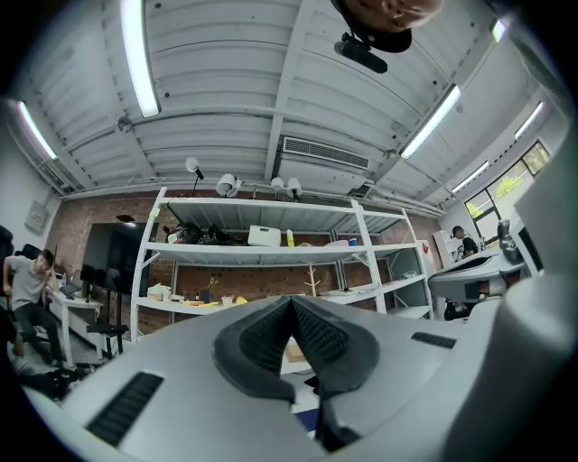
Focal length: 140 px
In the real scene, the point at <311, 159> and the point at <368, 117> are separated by 0.95 m, point to point.
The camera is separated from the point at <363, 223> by 1.32 m.
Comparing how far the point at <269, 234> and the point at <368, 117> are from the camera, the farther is the point at <368, 117>.
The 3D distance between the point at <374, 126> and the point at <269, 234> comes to 1.94 m.
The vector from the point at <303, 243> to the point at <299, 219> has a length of 0.37 m.
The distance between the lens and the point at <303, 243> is 1.20 m.
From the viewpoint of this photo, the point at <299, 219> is 1.49 m away.
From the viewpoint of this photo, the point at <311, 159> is 1.61 m away.
